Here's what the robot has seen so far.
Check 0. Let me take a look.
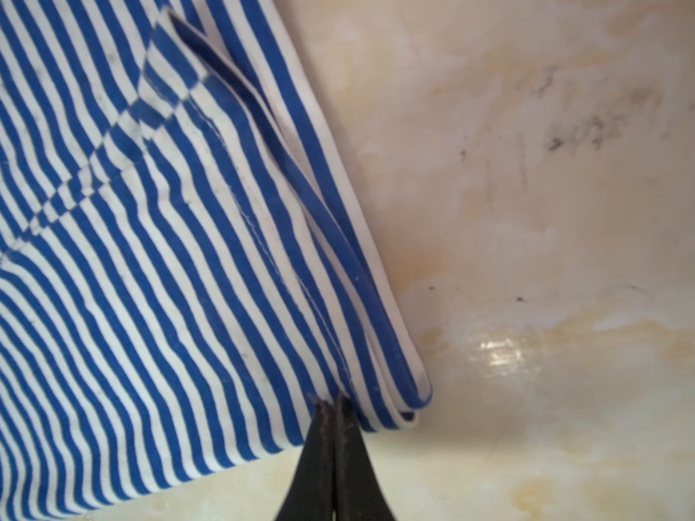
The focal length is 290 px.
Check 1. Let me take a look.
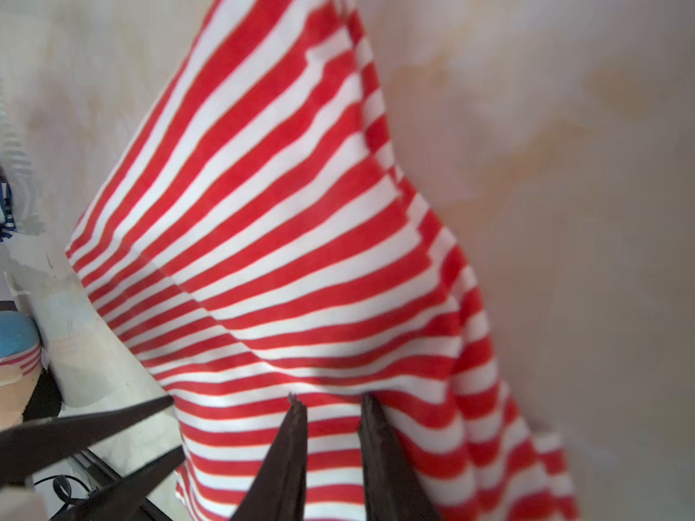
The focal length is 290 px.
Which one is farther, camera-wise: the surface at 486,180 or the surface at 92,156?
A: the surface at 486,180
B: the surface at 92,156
B
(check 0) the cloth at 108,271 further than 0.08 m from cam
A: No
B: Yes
B
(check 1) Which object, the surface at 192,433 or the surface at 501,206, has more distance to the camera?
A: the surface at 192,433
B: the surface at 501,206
A
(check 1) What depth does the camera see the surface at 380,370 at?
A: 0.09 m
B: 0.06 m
A
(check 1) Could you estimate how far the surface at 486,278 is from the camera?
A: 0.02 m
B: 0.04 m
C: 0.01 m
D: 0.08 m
D
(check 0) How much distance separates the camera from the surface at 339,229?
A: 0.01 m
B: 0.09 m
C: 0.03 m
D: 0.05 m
B
